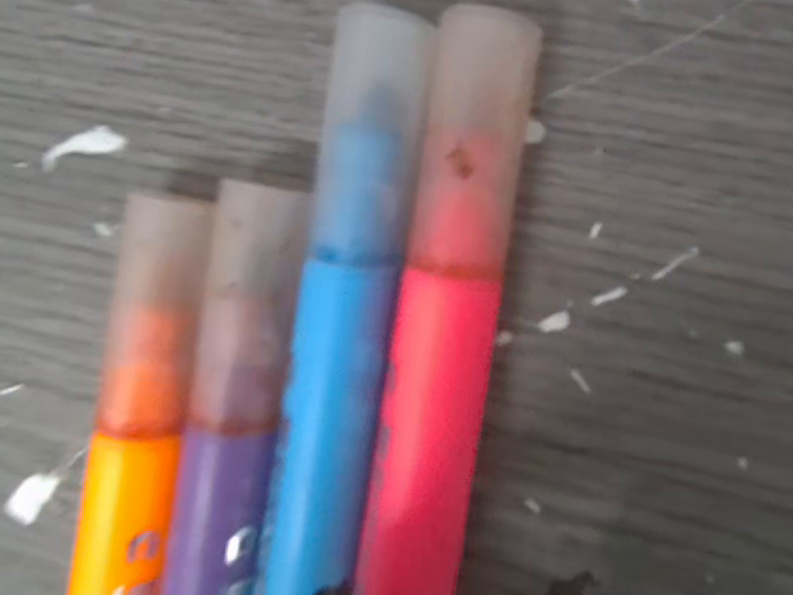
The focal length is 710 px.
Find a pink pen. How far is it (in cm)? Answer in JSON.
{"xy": [425, 456], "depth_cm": 10.2}
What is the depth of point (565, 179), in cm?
11.0
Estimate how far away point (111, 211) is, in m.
0.12
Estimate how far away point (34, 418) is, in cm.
12.9
